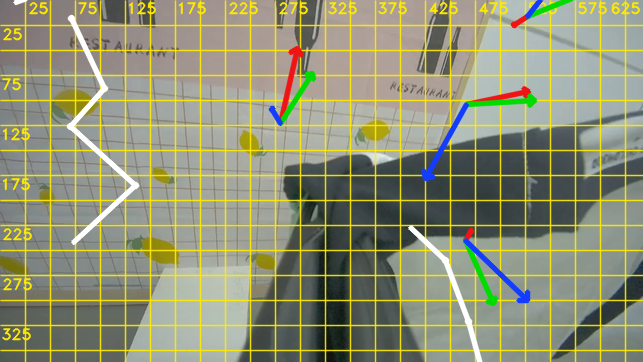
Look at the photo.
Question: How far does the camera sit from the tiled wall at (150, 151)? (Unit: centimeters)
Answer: about 47.6 centimetres

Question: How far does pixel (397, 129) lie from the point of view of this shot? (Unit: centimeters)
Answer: about 56.5 centimetres

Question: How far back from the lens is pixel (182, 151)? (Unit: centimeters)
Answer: about 48.9 centimetres

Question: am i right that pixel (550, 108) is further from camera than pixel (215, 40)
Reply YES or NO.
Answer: YES

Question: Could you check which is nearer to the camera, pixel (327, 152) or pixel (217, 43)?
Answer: pixel (217, 43)

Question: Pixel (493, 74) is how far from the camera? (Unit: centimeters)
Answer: about 72.0 centimetres

